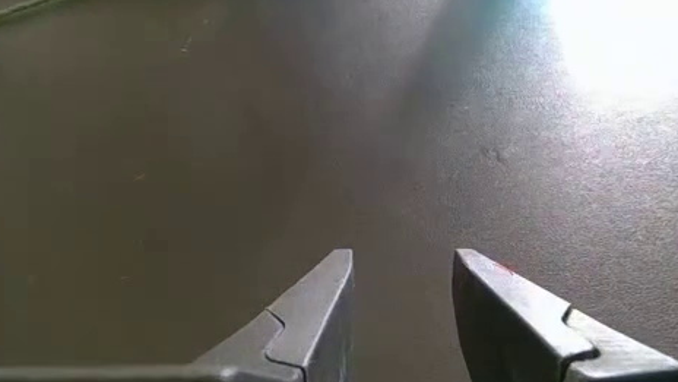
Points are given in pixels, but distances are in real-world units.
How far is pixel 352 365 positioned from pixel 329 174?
0.093 meters

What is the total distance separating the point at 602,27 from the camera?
10.50 inches

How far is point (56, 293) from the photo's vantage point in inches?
8.15

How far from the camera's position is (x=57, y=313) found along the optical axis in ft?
0.654

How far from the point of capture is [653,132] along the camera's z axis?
205 mm

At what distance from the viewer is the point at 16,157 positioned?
0.282m

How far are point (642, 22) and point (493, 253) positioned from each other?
187 mm

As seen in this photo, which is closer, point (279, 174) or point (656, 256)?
point (656, 256)

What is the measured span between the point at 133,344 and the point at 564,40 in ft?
0.867

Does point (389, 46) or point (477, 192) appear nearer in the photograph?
point (477, 192)

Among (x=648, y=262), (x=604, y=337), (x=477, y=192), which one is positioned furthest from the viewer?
(x=477, y=192)

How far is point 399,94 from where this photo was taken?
256 millimetres

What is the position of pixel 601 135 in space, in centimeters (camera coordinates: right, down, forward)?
(11.9, -2.5, 20.9)

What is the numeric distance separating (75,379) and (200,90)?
0.912ft

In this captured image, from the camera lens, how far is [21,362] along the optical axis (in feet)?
0.613

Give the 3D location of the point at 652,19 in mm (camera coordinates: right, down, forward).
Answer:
(181, -99, 262)

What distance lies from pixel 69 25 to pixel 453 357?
0.403 metres

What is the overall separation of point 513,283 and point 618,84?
0.197 m

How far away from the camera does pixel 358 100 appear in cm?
26.0

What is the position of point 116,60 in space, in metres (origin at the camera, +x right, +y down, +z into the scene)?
(-0.157, -0.092, 0.343)

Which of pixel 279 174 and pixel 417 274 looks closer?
pixel 417 274

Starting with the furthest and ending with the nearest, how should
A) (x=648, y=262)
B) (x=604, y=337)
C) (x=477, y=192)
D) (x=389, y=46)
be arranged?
(x=389, y=46), (x=477, y=192), (x=648, y=262), (x=604, y=337)

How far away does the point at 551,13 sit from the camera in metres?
0.284
